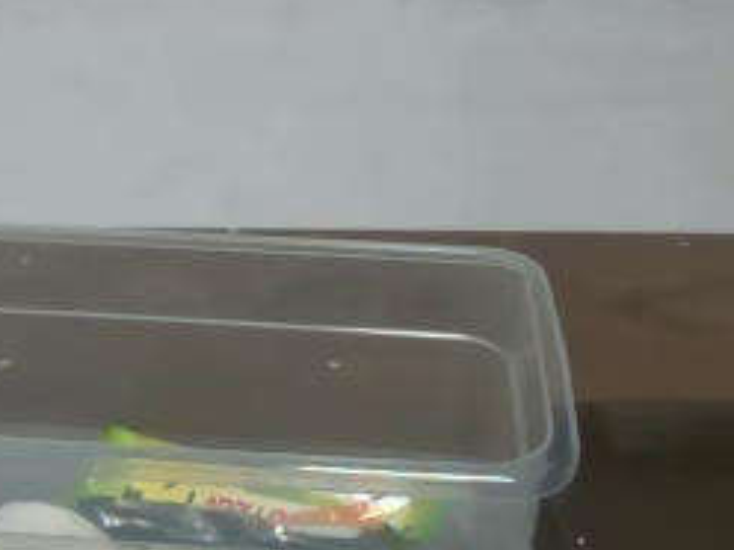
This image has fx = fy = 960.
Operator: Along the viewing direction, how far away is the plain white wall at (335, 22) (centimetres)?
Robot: 55.4 centimetres.
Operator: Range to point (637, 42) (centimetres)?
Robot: 56.6 centimetres.
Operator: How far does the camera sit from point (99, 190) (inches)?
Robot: 23.0 inches.
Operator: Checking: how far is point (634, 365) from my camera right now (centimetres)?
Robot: 47.1 centimetres.
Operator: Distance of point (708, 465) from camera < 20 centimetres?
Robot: Nope.
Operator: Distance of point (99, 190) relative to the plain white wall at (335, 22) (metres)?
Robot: 0.172 metres.
